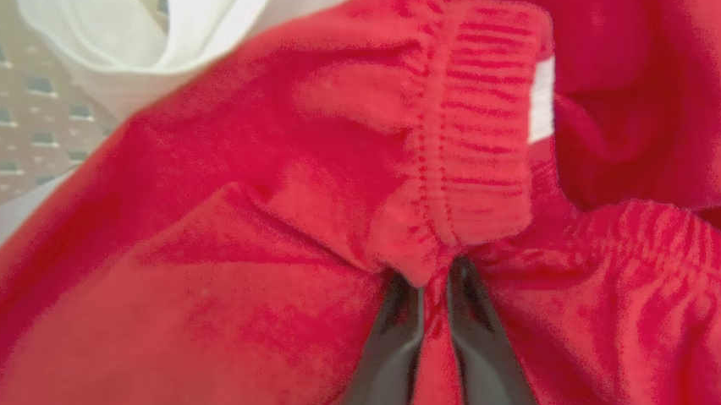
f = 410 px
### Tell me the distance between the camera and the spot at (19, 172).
5.7 inches.

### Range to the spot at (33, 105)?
5.2 inches.

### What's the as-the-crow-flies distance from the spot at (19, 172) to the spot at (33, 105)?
1.0 inches.

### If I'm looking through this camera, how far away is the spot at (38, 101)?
5.2 inches.

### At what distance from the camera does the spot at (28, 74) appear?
5.0 inches.

